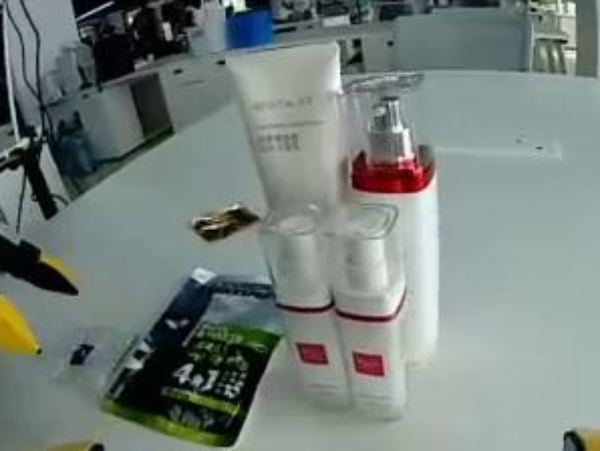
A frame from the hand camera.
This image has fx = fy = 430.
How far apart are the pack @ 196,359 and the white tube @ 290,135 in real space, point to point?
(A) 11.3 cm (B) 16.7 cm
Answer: (B) 16.7 cm
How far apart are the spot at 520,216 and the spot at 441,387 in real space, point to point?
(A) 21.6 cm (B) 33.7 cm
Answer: (A) 21.6 cm
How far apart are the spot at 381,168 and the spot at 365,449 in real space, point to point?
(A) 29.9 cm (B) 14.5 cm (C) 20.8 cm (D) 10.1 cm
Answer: (B) 14.5 cm
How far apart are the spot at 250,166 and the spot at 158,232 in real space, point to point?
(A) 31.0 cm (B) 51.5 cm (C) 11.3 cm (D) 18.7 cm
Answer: (D) 18.7 cm
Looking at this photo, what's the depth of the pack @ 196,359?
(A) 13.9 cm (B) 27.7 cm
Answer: (B) 27.7 cm
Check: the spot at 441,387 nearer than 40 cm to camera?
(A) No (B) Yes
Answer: (B) Yes
